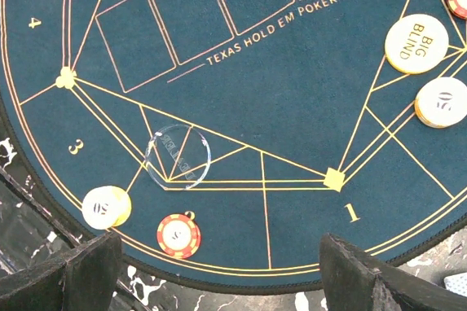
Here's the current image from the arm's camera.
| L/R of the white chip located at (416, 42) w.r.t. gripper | right |
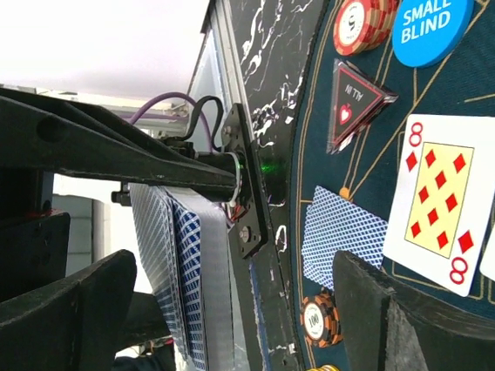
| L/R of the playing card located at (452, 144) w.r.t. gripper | right |
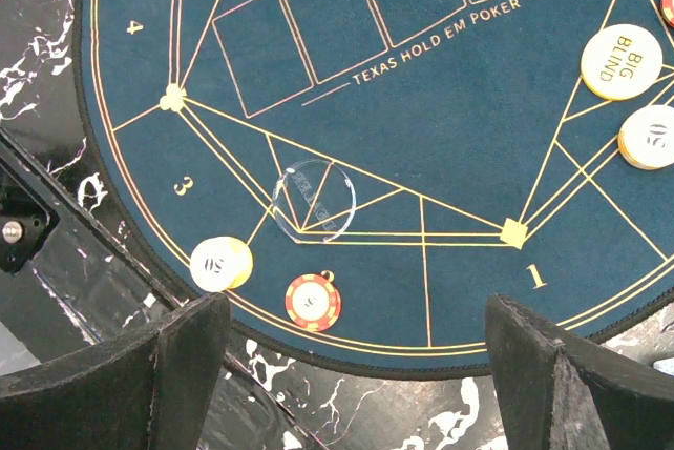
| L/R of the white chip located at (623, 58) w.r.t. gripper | right |
